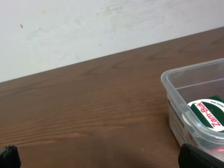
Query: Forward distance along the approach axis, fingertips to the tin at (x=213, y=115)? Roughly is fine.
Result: 11 centimeters.
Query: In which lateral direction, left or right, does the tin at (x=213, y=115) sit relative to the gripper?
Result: Right.
